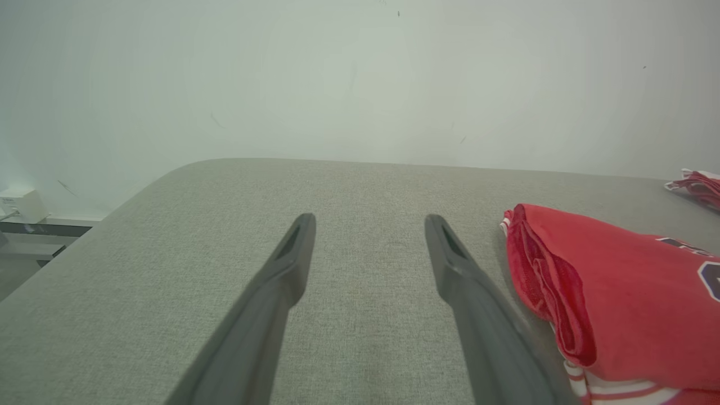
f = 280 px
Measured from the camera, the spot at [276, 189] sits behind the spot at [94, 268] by 122 millimetres.
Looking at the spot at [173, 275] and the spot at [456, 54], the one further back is the spot at [456, 54].
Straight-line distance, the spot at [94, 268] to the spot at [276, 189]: 211 millimetres.
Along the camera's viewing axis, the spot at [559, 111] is 634 millimetres out.
